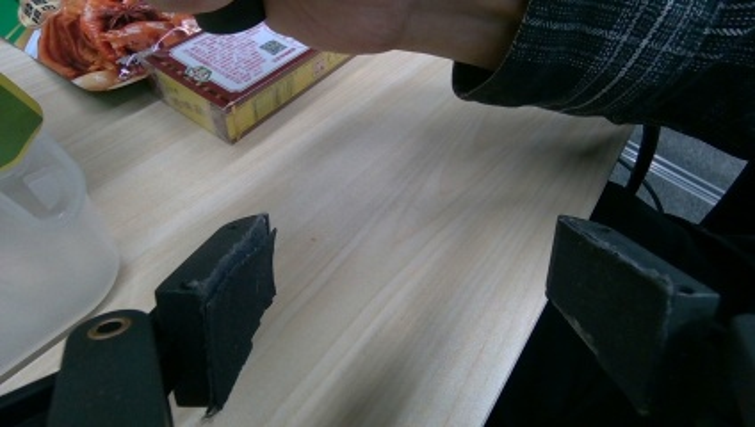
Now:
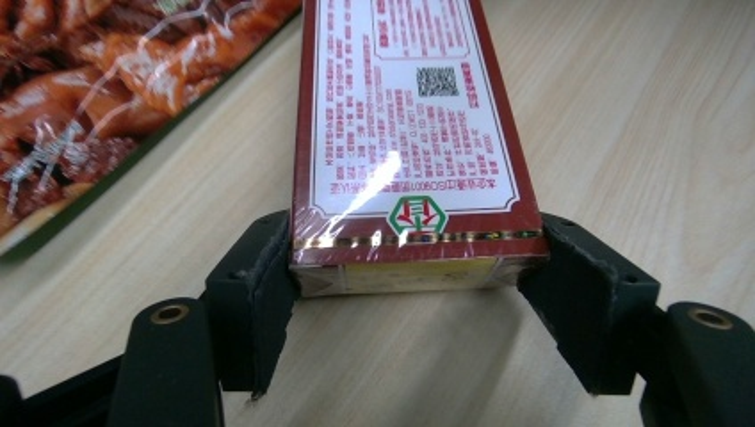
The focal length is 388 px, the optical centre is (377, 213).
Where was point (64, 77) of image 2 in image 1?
[152, 23]
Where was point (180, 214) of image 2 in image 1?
hidden
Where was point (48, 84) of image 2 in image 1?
[143, 25]
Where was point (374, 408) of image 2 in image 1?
[302, 181]
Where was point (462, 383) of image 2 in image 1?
[348, 177]
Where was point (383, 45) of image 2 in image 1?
hidden
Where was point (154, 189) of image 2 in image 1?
hidden
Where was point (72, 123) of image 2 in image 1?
[153, 45]
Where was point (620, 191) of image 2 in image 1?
[448, 115]
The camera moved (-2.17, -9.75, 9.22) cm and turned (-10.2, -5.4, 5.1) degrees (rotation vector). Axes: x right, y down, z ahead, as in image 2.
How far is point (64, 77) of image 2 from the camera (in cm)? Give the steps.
Match in image 1: (152, 23)
Lens distortion: small
Without the rotation = (152, 23) rotated by (10.2, 5.4, -5.1) degrees = (159, -37)
Disparity in y = -37 - 77 = -114 px
Pixels from centre = -37 - 213 = -250 px
Depth = (focal length * move down - pixels from centre * move ahead) / disparity = (388 * (-9.75) - (-250) * 9.22) / (-114) = (-3783 - (-2305)) / (-114) = -1478 / (-114) = 13.0 cm
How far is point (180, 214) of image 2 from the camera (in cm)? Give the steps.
Match in image 1: hidden, so can't triangulate
Estimated depth ~ 12.0 cm
